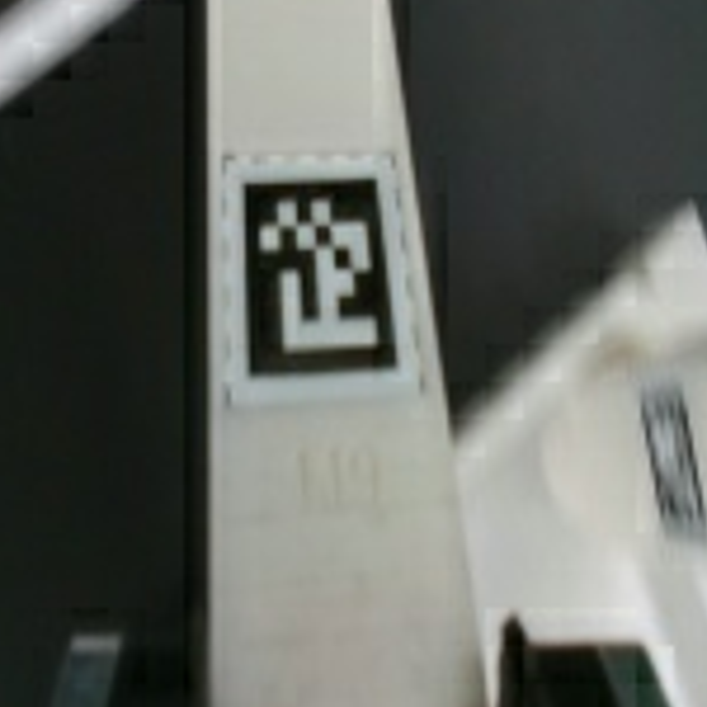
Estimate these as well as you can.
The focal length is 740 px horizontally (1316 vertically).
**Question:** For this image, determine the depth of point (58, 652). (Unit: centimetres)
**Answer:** 24.5cm

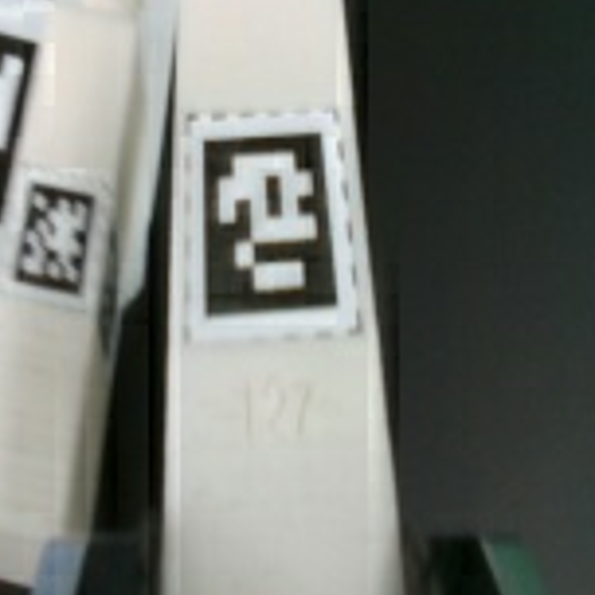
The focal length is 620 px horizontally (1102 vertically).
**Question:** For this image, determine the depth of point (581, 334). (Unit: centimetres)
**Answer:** 22.6cm

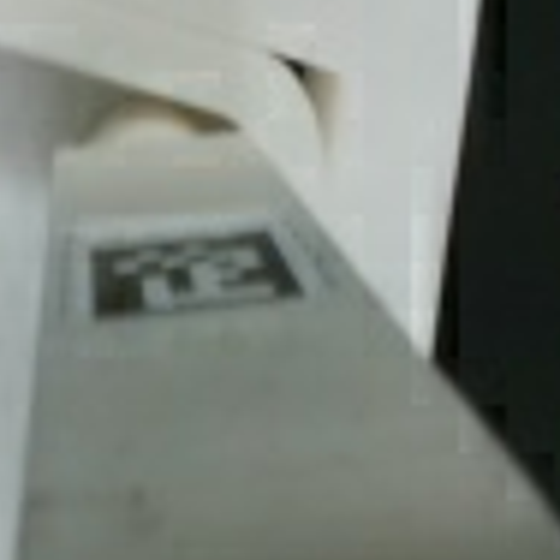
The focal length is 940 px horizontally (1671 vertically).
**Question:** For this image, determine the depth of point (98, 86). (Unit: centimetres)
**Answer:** 16.8cm

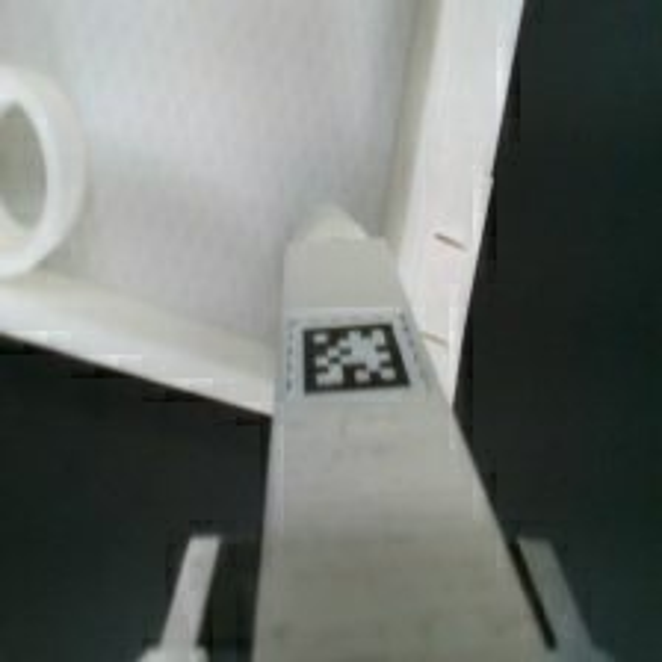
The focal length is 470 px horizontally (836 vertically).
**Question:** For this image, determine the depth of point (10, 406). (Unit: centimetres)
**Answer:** 16.9cm

